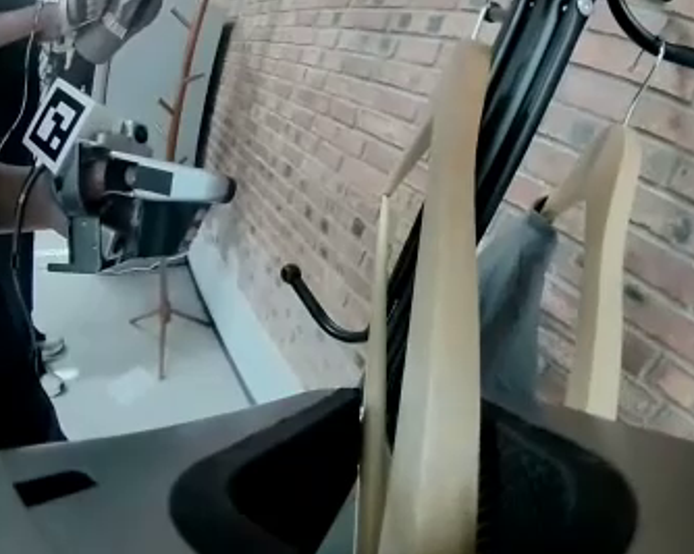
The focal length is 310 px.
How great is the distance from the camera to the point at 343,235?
30.63 inches

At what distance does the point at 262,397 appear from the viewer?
130.7 cm

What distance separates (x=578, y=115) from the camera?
1.074 feet

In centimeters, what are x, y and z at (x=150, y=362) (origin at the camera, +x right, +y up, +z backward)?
(-90.8, -40.2, -138.5)

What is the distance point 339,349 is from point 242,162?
2.875 ft

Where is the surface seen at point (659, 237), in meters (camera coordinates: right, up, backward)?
(0.391, 0.039, -0.276)

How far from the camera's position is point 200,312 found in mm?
1697

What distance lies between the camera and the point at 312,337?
0.96 m

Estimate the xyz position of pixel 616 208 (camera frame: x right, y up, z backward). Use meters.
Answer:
(0.125, 0.029, -0.111)

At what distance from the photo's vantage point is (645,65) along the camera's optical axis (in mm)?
237

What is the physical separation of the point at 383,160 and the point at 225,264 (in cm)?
112.7

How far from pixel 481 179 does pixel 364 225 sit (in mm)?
544

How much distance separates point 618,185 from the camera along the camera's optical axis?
0.11 meters

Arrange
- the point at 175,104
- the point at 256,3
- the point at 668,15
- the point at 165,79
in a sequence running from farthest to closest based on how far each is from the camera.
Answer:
the point at 165,79 → the point at 256,3 → the point at 175,104 → the point at 668,15

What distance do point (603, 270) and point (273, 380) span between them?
1232 mm

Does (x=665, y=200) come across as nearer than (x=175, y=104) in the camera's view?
Yes

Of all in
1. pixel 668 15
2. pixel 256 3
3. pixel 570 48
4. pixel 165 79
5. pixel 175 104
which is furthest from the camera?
pixel 165 79

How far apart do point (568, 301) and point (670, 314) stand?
143 mm

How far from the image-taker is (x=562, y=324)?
15.66 inches

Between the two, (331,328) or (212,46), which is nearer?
(331,328)

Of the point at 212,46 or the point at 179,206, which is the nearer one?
the point at 179,206

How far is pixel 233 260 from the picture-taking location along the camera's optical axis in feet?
4.69

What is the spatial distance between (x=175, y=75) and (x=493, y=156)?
171.9 cm
